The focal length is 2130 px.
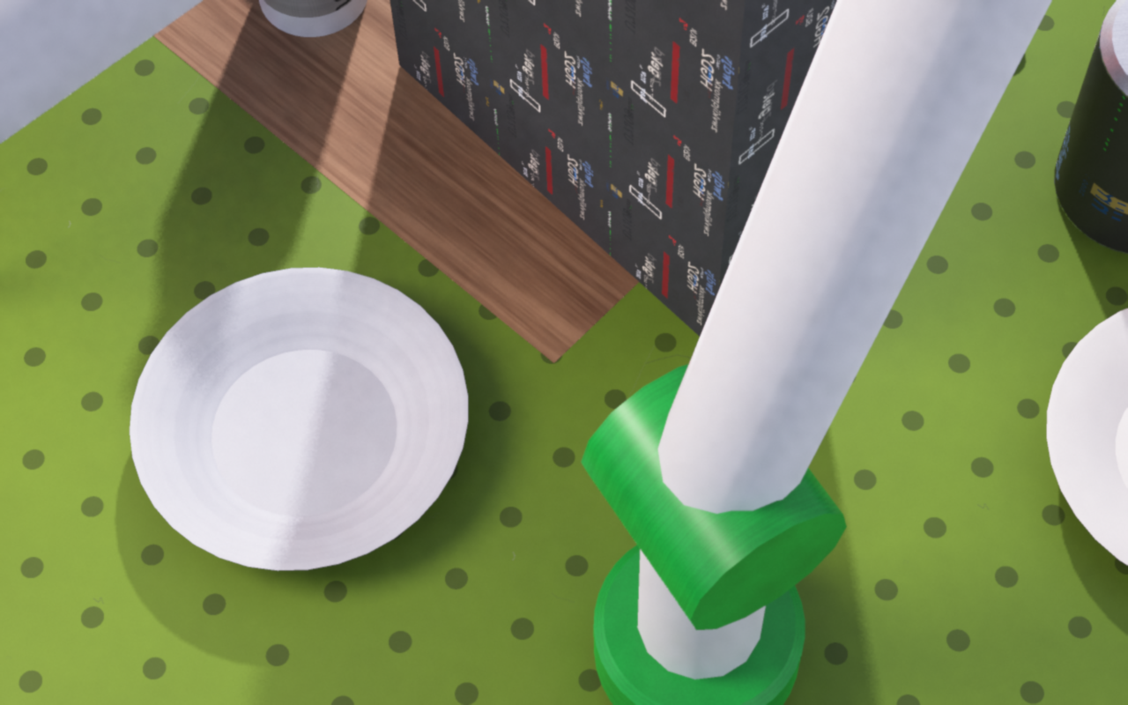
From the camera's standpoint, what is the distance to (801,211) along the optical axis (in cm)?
57.6

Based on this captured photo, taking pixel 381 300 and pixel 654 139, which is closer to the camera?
pixel 654 139

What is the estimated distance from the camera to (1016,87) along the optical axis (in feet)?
3.230

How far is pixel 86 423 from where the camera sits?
0.911 meters

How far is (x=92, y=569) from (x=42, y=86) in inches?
20.05

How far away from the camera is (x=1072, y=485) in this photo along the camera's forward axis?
87.1cm

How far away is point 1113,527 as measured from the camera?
86.4 centimetres

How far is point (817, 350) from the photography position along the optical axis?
2.015ft

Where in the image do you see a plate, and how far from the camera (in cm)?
(299, 419), 90.6 cm

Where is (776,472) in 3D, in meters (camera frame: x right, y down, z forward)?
(0.067, 0.038, 0.669)

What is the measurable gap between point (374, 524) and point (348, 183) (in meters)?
0.177

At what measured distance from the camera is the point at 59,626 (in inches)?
34.15

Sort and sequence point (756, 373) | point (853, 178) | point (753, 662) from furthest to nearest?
point (753, 662), point (756, 373), point (853, 178)

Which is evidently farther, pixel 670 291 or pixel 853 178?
pixel 670 291

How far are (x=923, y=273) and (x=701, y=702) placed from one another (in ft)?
0.776

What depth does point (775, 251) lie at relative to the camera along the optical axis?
59.3cm

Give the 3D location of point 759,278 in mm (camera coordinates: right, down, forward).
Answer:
(55, -21, 605)

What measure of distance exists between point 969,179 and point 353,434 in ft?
0.986
